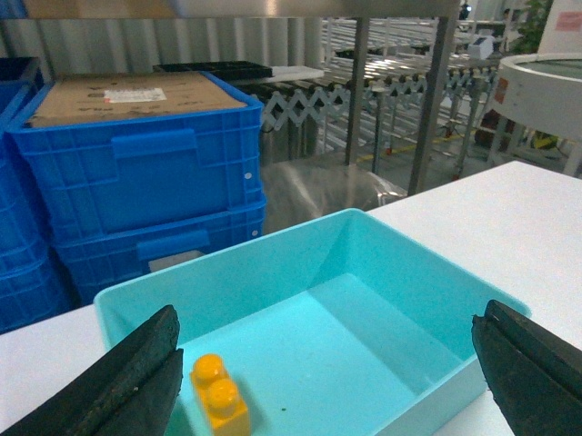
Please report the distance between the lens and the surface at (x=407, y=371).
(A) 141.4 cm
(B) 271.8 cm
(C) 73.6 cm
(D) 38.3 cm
(D) 38.3 cm
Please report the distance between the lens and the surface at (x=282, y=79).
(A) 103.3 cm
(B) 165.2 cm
(B) 165.2 cm
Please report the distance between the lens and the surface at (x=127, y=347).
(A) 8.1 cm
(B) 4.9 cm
(A) 8.1 cm
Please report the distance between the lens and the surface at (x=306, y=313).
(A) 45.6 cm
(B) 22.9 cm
(A) 45.6 cm
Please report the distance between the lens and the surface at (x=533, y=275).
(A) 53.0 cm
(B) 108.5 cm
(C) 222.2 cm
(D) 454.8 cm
(A) 53.0 cm
